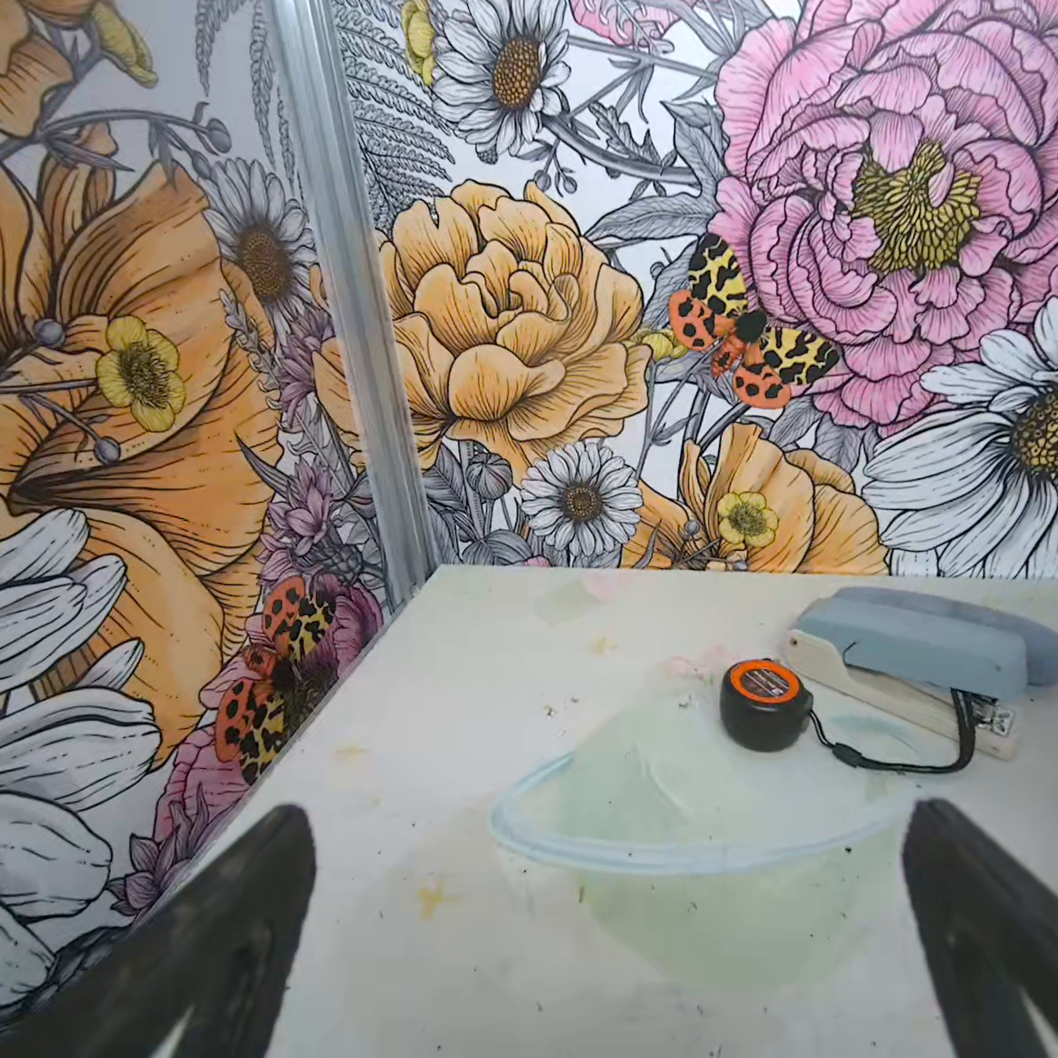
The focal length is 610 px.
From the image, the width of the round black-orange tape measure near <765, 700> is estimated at 5.7 centimetres.
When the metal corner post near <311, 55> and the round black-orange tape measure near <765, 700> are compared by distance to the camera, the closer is the round black-orange tape measure.
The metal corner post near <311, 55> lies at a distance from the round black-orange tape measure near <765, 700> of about 59.1 centimetres.
